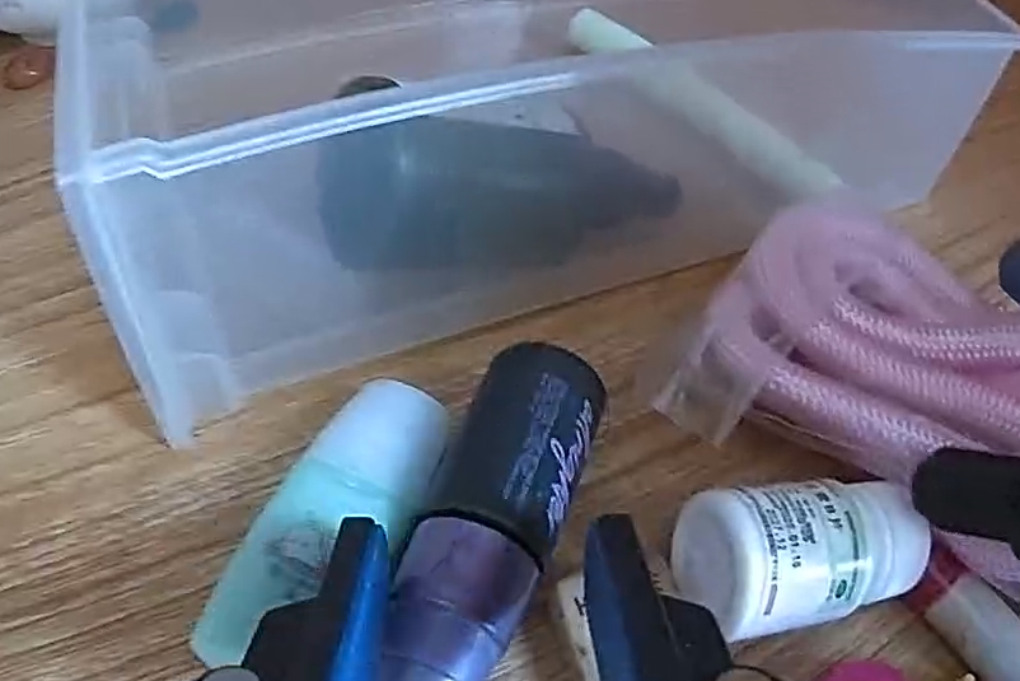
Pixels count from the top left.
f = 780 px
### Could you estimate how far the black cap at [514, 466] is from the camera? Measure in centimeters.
Approx. 13.7 centimeters.

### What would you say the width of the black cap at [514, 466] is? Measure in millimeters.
Approx. 24 millimeters.

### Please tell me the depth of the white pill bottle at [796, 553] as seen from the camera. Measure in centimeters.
Approx. 12.7 centimeters.

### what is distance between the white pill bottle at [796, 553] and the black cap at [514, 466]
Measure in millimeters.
Approx. 53 millimeters.

